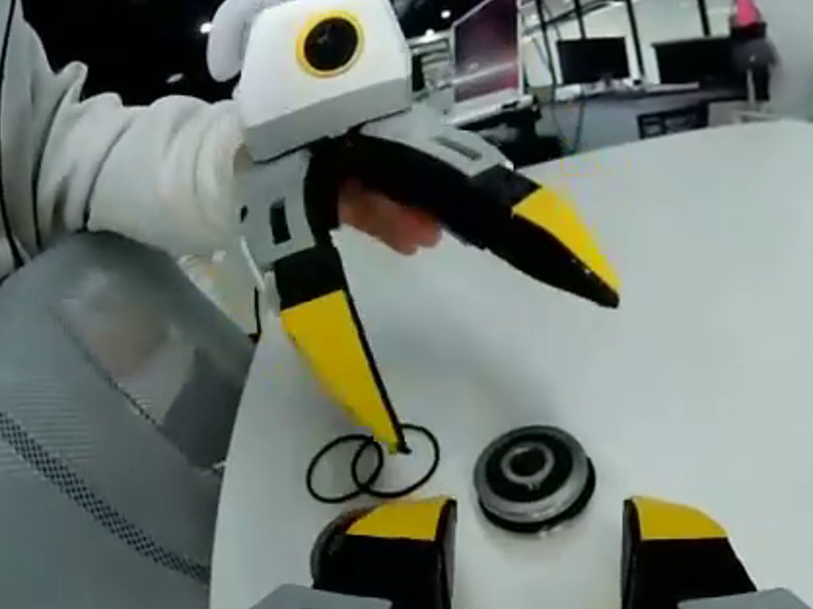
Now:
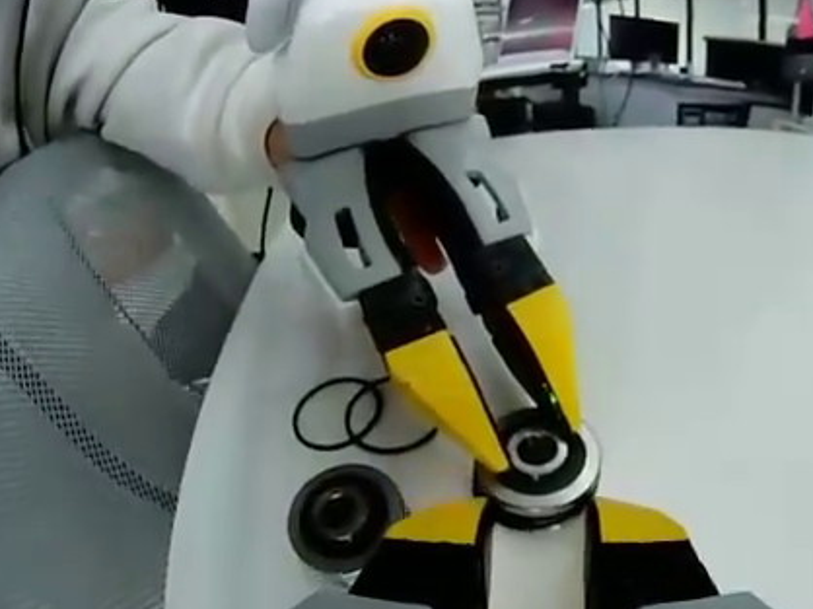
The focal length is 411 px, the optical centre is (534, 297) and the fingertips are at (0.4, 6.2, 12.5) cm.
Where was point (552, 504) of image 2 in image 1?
[548, 506]
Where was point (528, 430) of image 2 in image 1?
[520, 446]
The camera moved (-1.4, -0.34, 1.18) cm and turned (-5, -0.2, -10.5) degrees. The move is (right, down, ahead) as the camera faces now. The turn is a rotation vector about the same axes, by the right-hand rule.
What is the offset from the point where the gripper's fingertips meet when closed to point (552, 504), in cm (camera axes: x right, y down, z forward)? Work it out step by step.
In image 1: (548, 506)
Lens distortion: too large to triangulate
Estimated depth ≈ 11.2 cm
Right of the camera ≈ 0.6 cm
Down from the camera ≈ 6.2 cm
Offset = (right, down, depth) − fingertips = (0.6, 6.2, 11.2) − (0.4, 6.2, 12.5) = (0.2, 0.0, -1.3) cm
Between the fingers? yes
